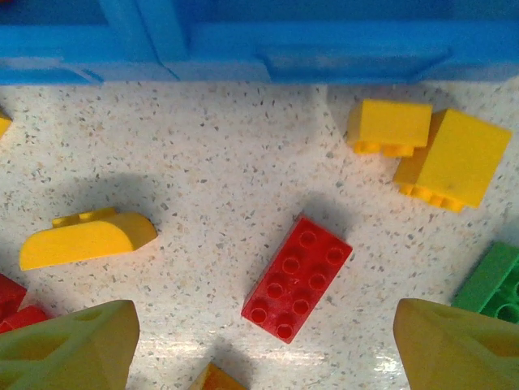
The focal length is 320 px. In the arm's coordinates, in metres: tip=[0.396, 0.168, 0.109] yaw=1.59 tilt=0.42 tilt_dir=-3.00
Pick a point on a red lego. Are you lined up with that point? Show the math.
Red lego: pixel (310, 256)
Going straight down, the gripper lands at: (272, 257)
Error right in the picture ≈ 0.020 m
Error up in the picture ≈ 0.001 m
Picture right, in the arm's axes = (cos(yaw), sin(yaw)) = (cos(1.59), sin(1.59)) = (-0.019, 1.000)
Picture up, in the arm's axes = (-sin(yaw), cos(yaw)) = (-1.000, -0.019)
Move = error right × picture right + error up × picture up = 0.020 × (-0.019, 1.000) + 0.001 × (-1.000, -0.019) = (-0.001, 0.020) m
New position = tip + move = (0.396, 0.168) + (-0.001, 0.020) = (0.395, 0.188) m
Distance to move = √((-0.001)² + 0.020²) = 0.02002 m
Lined up (within 0.02 m)? 0.02002 ≥ 0.02, so no
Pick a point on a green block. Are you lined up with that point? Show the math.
Green block: pixel (489, 294)
Going straight down, the gripper lands at: (272, 257)
Error right in the picture ≈ 0.110 m
Error up in the picture ≈ -0.018 m
Picture right, in the arm's axes = (cos(yaw), sin(yaw)) = (cos(1.59), sin(1.59)) = (-0.019, 1.000)
Picture up, in the arm's axes = (-sin(yaw), cos(yaw)) = (-1.000, -0.019)
Move = error right × picture right + error up × picture up = 0.110 × (-0.019, 1.000) + (-0.018) × (-1.000, -0.019) = (0.016, 0.110) m
New position = tip + move = (0.396, 0.168) + (0.016, 0.110) = (0.412, 0.278) m
Distance to move = √(0.016² + 0.110²) = 0.111 m
Lined up (within 0.02 m)? 0.111 ≥ 0.02, so no
